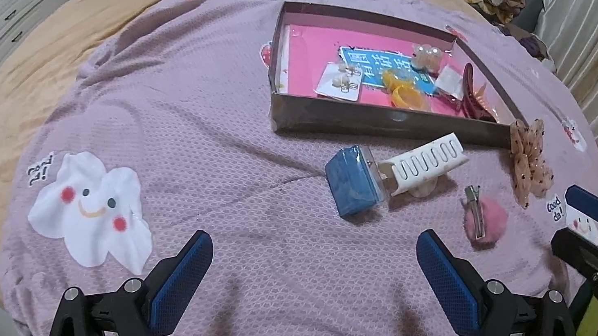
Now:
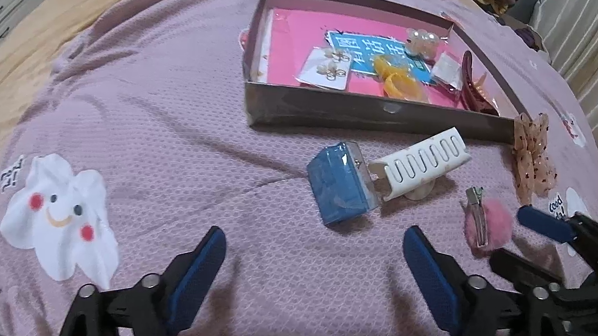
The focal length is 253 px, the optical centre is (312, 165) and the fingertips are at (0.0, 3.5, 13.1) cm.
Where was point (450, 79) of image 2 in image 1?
[452, 90]
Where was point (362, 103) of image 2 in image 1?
[372, 112]
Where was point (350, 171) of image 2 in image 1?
[362, 169]
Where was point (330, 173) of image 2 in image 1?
[345, 170]
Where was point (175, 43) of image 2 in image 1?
[200, 56]
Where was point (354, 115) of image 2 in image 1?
[365, 122]
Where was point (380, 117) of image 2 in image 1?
[388, 125]
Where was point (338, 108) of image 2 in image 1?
[351, 117]
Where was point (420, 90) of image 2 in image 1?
[424, 100]
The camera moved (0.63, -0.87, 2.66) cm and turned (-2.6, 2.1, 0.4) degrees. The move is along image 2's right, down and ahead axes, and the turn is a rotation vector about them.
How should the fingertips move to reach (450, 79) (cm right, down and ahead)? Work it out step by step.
Match in image 1: (452, 90)
Lens distortion: too large to triangulate
Estimated depth ≈ 23.5 cm
Right of the camera ≈ 15.1 cm
Down from the camera ≈ -9.3 cm
From the fingertips = (right, down, depth) - fingertips = (15.1, -9.3, 23.5) - (0.0, 3.5, 13.1) = (15.1, -12.8, 10.4) cm
Between the fingers? no
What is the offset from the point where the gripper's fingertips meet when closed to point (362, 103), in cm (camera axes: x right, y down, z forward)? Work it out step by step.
Match in image 1: (372, 112)
Lens distortion: small
Without the rotation = (372, 112) rotated by (2.6, -2.1, -0.4) degrees = (362, 100)
Disparity in y = 100 - 103 = -3 px, too small to triangulate
Estimated depth ≈ 16.6 cm
Right of the camera ≈ 3.4 cm
Down from the camera ≈ -4.2 cm
From the fingertips = (right, down, depth) - fingertips = (3.4, -4.2, 16.6) - (0.0, 3.5, 13.1) = (3.4, -7.7, 3.5) cm
Between the fingers? no
